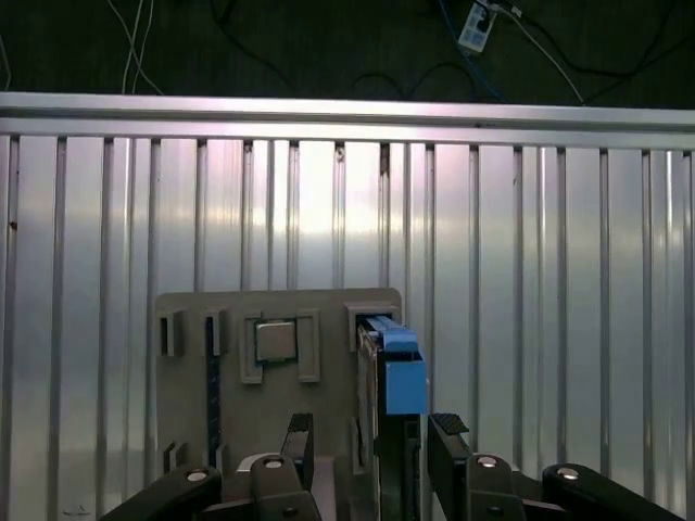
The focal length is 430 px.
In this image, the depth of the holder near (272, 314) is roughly 36.1 centimetres.
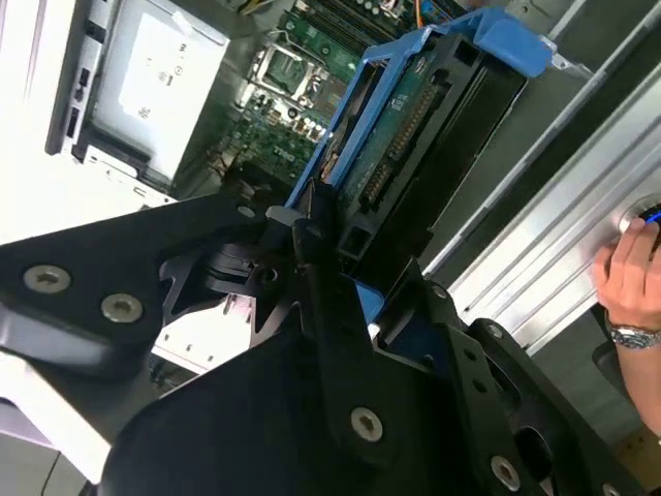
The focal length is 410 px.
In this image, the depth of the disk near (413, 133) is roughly 11.4 centimetres.
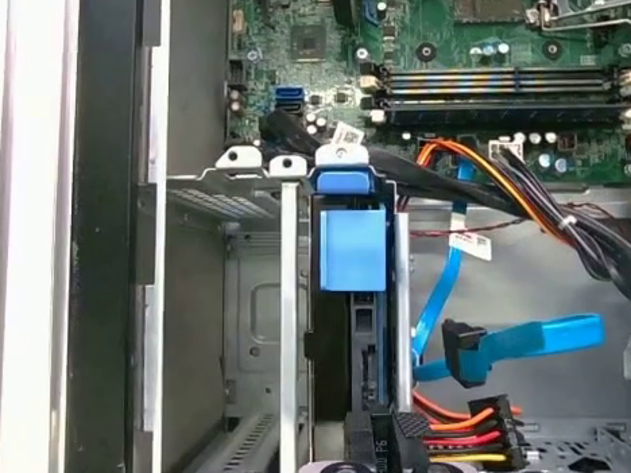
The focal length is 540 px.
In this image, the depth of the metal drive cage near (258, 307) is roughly 33.1 centimetres.
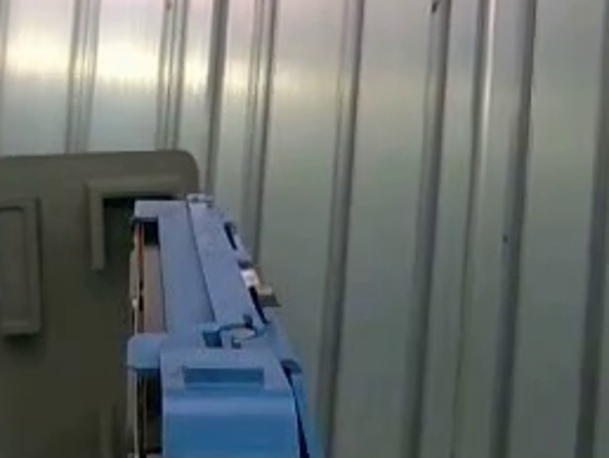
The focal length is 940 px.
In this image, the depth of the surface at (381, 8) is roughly 43.1 centimetres.
